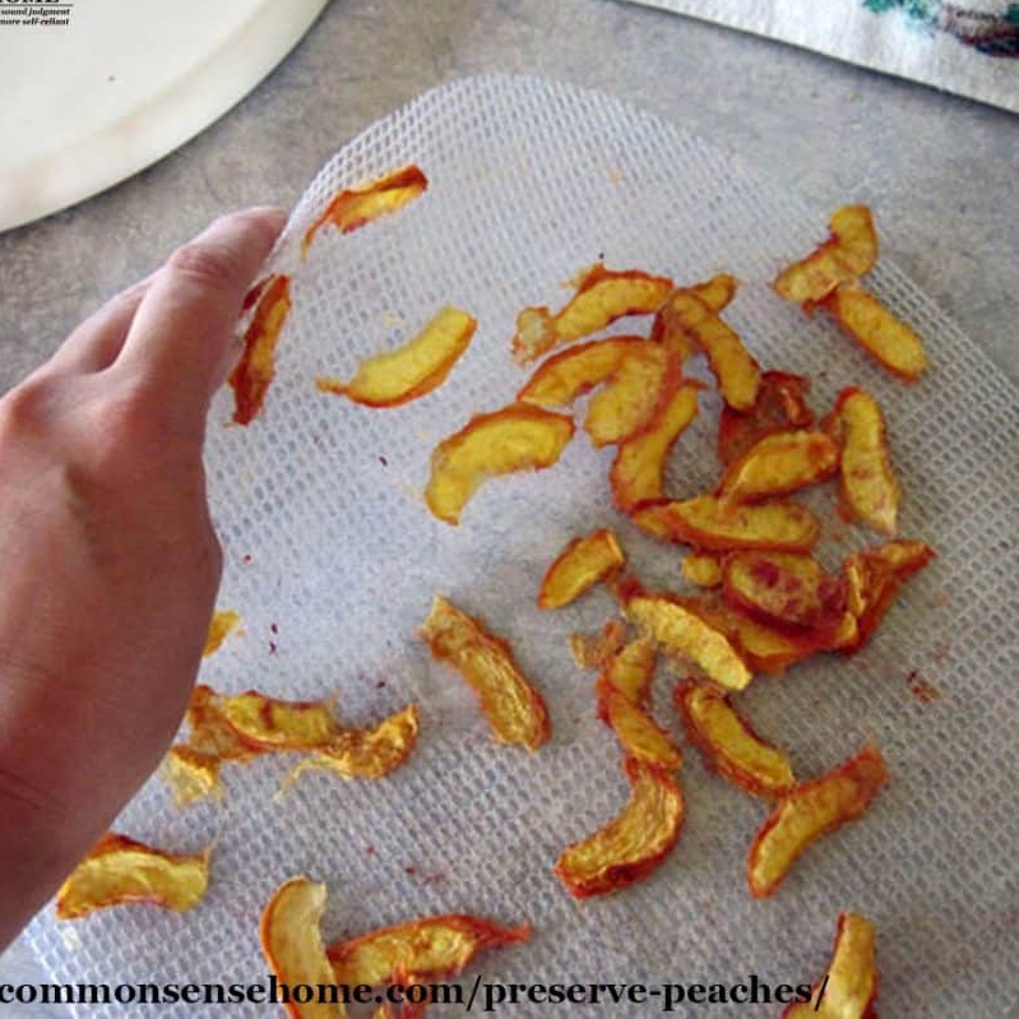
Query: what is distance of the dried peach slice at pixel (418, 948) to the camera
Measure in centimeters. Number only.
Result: 52.7
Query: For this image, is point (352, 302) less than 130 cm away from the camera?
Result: yes
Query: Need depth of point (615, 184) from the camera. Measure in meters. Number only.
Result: 0.623
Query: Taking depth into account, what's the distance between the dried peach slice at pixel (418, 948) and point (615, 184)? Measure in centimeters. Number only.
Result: 23.7
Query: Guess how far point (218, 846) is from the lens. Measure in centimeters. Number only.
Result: 54.3
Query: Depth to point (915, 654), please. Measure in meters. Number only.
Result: 0.557
